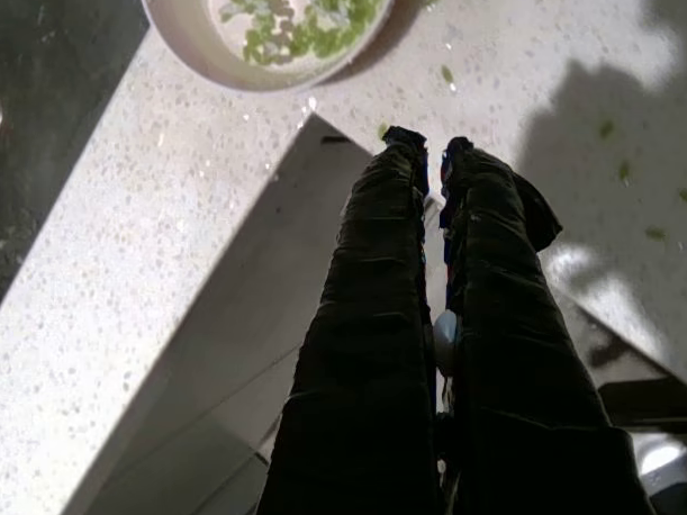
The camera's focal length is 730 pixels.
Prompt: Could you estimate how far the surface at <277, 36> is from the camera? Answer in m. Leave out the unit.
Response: 0.351

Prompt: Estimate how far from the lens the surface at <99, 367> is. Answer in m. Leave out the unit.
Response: 0.419

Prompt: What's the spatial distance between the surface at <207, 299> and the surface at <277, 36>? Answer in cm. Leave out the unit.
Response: 14.8

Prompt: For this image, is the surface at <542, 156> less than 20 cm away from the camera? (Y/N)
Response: N

